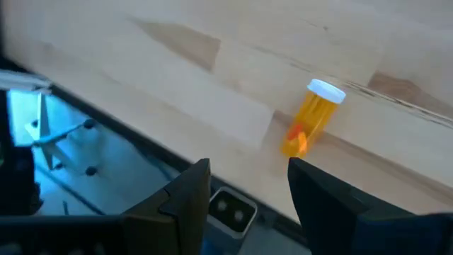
(1) Tell me whether the orange medicine bottle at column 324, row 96 sits left of the fingers.
a) Yes b) No
Solution: b) No
(2) which way in the cam pic up or down so the jaws face the orange medicine bottle
a) down b) up
Solution: b) up
